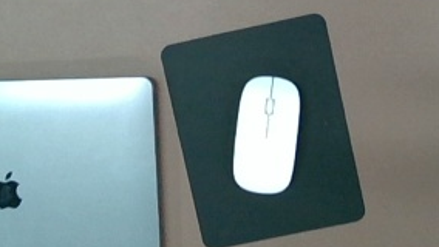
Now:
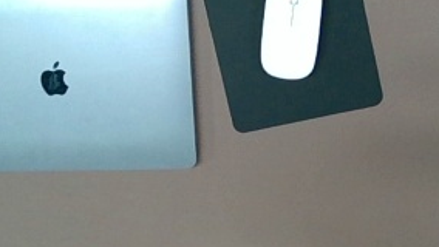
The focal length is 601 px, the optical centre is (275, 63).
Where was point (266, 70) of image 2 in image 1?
[239, 183]
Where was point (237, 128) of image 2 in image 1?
[207, 245]
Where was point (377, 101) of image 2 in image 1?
[359, 215]
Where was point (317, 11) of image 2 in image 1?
[294, 121]
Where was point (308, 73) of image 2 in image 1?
[284, 186]
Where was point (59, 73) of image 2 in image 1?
[11, 184]
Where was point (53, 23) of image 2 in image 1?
[7, 131]
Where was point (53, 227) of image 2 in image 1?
out of view
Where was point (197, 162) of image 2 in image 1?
out of view
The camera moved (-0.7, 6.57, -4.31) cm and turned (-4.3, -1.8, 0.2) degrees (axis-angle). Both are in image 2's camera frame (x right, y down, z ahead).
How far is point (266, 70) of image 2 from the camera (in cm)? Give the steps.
In image 1: (239, 183)
Lens distortion: small
Corrected for the turn = (239, 183) rotated by (4.3, 1.8, -0.2) degrees = (259, 137)
Disparity in y = 137 − 70 = 67 px
Pixels from centre = 137 − 63 = 74 px
Depth = (focal length × move down − pixels from centre × move ahead) ÷ disparity = (601 × 6.57 − 74 × (-4.31)) ÷ 67 = (3948.57 − (-318.94)) ÷ 67 = 4267.51 ÷ 67 = 63.7 cm
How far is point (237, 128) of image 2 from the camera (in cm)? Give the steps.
In image 1: (207, 245)
Lens distortion: small
Corrected for the turn = (207, 245) rotated by (4.3, 1.8, -0.2) degrees = (228, 196)
Disparity in y = 196 − 128 = 68 px
Pixels from centre = 196 − 63 = 133 px
Depth = (focal length × move down − pixels from centre × move ahead) ÷ disparity = (601 × 6.57 − 133 × (-4.31)) ÷ 68 = (3948.57 − (-573.23)) ÷ 68 = 4521.8 ÷ 68 = 66.5 cm
